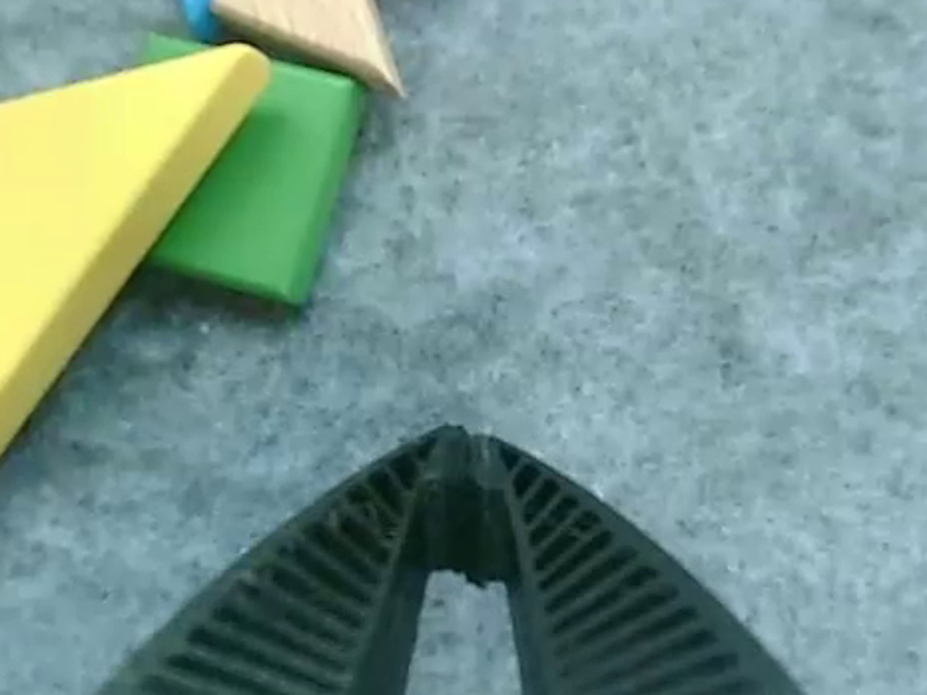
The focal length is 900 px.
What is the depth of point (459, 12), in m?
0.14
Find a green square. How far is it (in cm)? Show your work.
Location: (250, 231)
Edge pixels: (226, 285), (292, 65)
Size in the image = √((292 − 226)² + (285 − 65)²) = 230 px
True size ≈ 3.4 cm
Depth = focal length × true size ÷ size in the image = 900 × 3.4 ÷ 230 = 13.3 cm
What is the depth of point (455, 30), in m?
0.14
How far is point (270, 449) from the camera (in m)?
0.14
